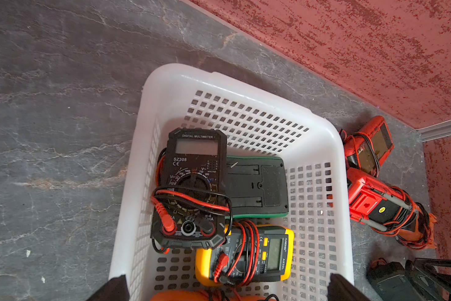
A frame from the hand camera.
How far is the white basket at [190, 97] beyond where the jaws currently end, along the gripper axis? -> roughly 16.7 centimeters
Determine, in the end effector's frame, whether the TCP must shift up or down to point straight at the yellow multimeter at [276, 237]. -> down
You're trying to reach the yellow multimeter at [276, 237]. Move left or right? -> right
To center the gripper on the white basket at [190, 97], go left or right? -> left
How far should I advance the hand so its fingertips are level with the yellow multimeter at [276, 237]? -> roughly 15.0 centimeters
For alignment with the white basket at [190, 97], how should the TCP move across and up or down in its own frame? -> 3.8 centimeters to the left, 5.2 centimeters up
